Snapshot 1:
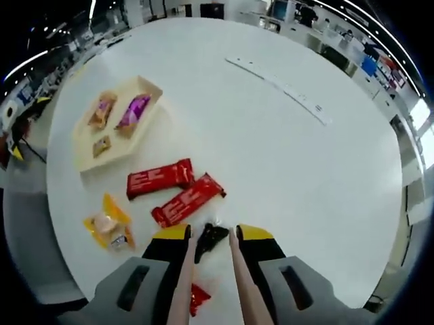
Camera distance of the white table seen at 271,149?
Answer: 0.196 m
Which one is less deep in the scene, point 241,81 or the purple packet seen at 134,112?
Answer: The purple packet seen at 134,112
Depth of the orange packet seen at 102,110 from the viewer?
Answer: 0.207 m
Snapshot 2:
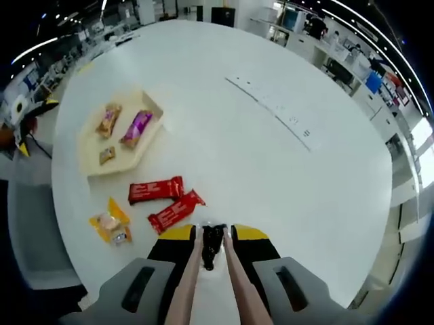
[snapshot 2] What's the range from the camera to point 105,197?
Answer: 0.202 m
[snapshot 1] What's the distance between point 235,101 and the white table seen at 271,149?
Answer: 0.109 m
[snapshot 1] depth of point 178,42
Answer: 0.395 m
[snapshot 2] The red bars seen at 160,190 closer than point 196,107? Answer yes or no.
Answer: Yes
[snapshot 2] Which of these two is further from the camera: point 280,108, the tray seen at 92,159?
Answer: Point 280,108
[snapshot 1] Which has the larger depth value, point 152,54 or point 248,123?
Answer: Point 152,54
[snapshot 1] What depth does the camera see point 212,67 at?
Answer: 0.290 m
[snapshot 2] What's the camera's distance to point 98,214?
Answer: 0.186 m
